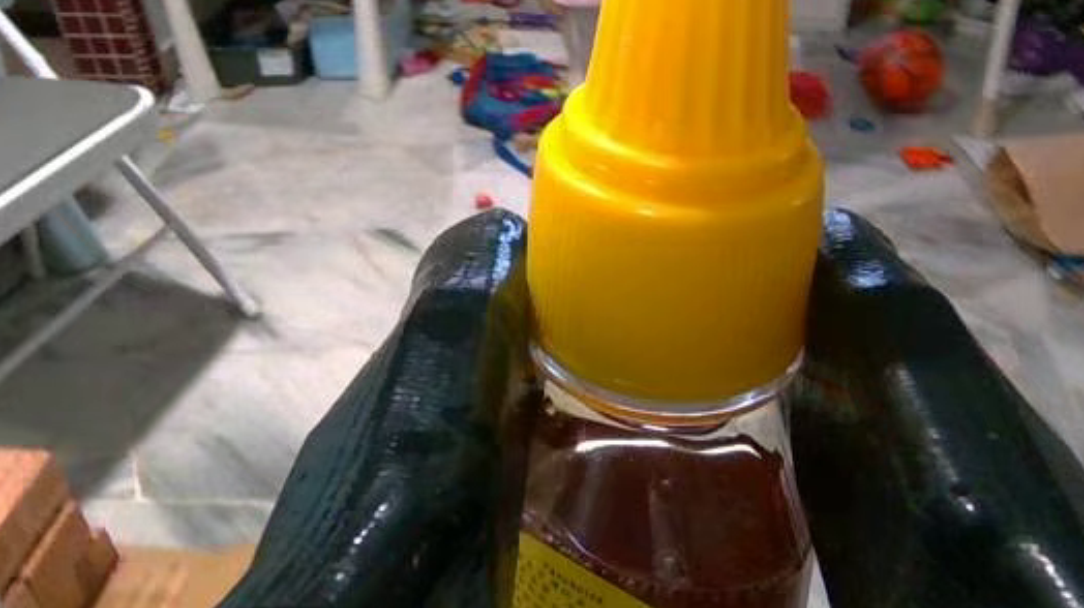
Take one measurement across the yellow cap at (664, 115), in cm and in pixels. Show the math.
Real size ≈ 2.0 cm
Opposite edges: (568, 101), (807, 137)
Size in pixels = √((807 − 568)² + (137 − 101)²) = 242 px
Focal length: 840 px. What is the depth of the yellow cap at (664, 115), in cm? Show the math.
Depth = focal length × real size ÷ size in pixels = 840 × 2.0 ÷ 242 = 6.9 cm
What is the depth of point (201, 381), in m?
1.15
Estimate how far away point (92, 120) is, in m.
0.98
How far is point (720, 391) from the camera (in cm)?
7.3
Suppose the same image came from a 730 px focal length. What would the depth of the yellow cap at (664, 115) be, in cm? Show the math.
Depth = focal length × real size ÷ size in pixels = 730 × 2.0 ÷ 242 = 6.0 cm
